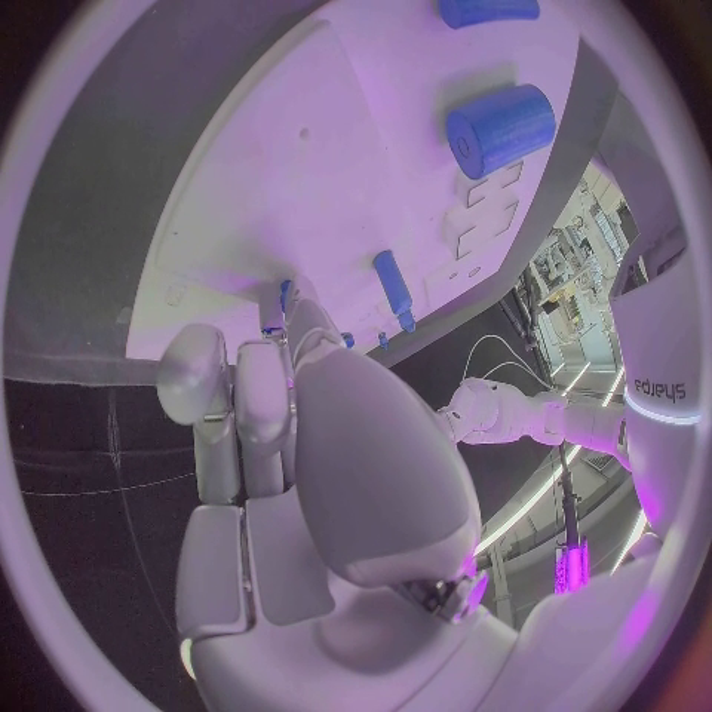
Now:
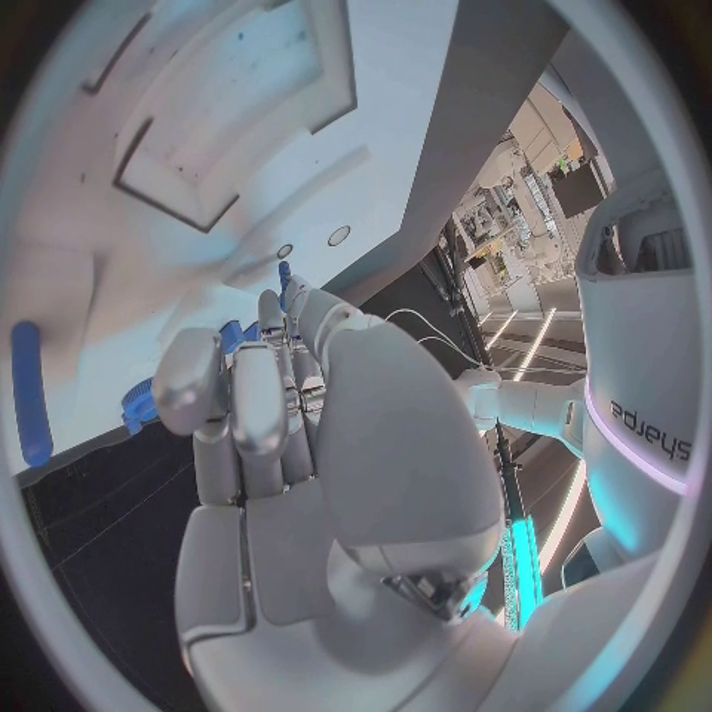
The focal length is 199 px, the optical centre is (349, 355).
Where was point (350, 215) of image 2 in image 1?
[480, 262]
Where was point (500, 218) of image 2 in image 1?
[573, 260]
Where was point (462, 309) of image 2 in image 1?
[536, 345]
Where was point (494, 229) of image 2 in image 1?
[568, 271]
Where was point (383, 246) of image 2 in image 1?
[484, 283]
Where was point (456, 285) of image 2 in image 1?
[531, 321]
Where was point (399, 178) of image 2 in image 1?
[505, 243]
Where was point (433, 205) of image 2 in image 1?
[518, 256]
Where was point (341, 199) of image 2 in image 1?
[481, 254]
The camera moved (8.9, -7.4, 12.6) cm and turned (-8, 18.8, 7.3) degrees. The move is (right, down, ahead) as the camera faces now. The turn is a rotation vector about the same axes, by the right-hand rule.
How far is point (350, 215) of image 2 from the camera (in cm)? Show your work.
In image 1: (480, 262)
Lens distortion: too large to triangulate
Depth by eye ≈ 14.8 cm
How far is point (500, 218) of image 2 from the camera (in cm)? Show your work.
In image 1: (573, 260)
Lens distortion: too large to triangulate
Depth by eye ≈ 228.8 cm
